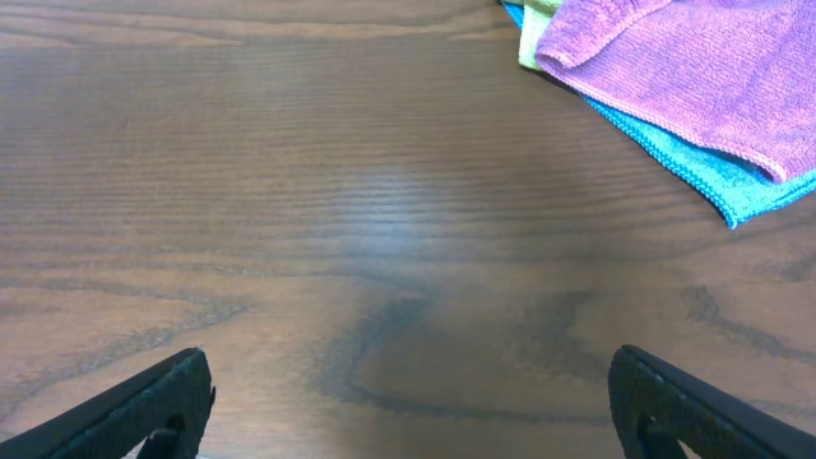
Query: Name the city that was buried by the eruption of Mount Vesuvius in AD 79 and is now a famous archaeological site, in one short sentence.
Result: The city was Pompeii.
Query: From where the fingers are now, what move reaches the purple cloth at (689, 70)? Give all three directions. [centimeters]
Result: 14.9 cm to the right, 5.7 cm up, 16.0 cm forward
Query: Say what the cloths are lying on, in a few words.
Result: On a wooden surface.
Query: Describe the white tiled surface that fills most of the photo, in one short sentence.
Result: The surface is not white tile; it is brown with a wood grain.
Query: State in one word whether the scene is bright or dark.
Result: Bright
